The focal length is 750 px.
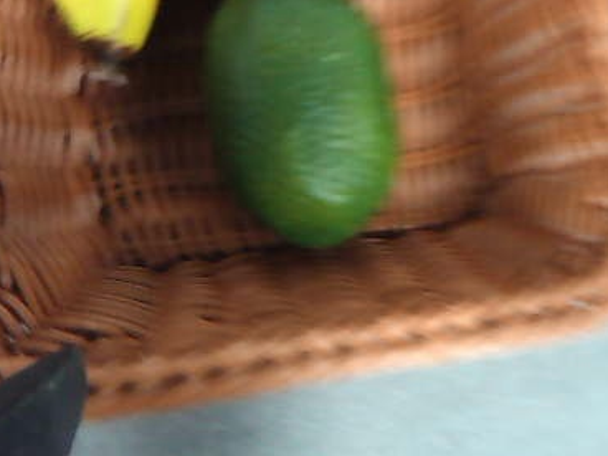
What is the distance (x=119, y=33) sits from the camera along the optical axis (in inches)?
8.45

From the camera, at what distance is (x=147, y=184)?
0.247 meters

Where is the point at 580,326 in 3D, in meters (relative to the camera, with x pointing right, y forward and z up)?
(0.075, 0.200, -0.027)

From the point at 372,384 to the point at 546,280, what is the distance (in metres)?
0.077

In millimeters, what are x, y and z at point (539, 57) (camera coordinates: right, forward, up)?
(74, 229, 54)

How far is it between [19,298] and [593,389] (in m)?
0.191

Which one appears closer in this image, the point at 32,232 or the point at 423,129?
the point at 32,232

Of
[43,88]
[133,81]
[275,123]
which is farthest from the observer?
[133,81]

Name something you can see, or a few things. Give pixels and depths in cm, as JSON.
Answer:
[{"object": "wicker basket", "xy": [534, 250], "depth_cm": 22.5}, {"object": "avocado", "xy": [303, 104], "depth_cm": 20.3}]

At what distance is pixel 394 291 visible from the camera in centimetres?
21.3

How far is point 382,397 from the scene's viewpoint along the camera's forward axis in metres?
0.258

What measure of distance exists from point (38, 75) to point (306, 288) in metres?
0.100

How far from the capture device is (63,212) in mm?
230

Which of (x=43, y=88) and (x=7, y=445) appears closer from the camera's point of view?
(x=7, y=445)

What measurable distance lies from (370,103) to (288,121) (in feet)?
0.081

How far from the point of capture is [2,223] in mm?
201

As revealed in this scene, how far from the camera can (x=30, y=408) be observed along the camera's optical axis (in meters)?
0.110

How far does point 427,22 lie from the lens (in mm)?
260
